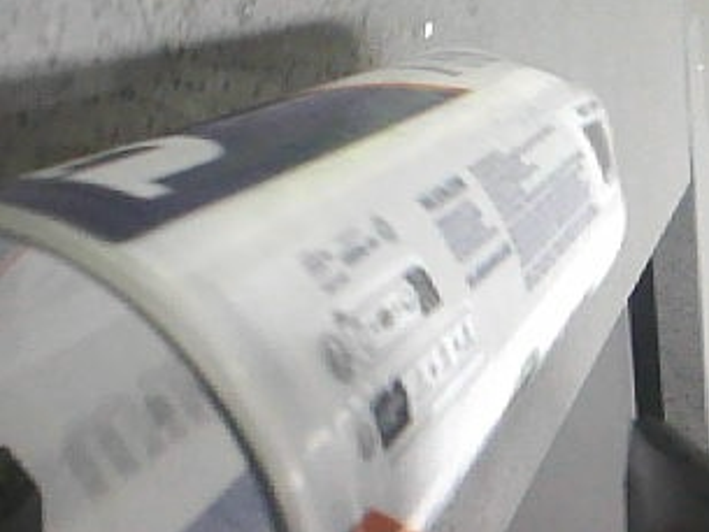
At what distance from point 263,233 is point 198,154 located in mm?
20

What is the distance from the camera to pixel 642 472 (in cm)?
11.4

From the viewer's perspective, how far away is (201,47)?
0.234 metres

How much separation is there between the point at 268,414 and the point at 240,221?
0.028 metres

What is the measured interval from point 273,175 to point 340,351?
28 mm

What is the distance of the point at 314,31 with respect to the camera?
0.284 m

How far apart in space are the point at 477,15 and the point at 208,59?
0.643 feet

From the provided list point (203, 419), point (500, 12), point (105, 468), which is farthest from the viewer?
point (500, 12)

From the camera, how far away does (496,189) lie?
191mm

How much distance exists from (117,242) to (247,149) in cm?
4.0

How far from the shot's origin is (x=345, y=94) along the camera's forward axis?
0.200m

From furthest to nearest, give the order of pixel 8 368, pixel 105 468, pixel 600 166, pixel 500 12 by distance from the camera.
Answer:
pixel 500 12, pixel 600 166, pixel 105 468, pixel 8 368

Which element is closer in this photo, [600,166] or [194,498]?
[194,498]

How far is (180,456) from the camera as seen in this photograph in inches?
8.50

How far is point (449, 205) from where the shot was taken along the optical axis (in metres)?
0.175

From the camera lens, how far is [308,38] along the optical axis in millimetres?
280

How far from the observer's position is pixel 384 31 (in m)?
0.329

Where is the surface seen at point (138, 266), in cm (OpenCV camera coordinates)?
(-2.2, 0.0, 11.8)

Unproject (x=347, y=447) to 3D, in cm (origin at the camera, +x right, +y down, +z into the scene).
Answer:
(-0.1, 2.1, 13.0)

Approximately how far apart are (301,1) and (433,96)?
0.082 m

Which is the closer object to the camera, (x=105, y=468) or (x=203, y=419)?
(x=105, y=468)

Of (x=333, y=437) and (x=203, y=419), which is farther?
(x=203, y=419)

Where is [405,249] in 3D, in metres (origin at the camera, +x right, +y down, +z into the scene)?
(0.007, -0.002, 0.157)
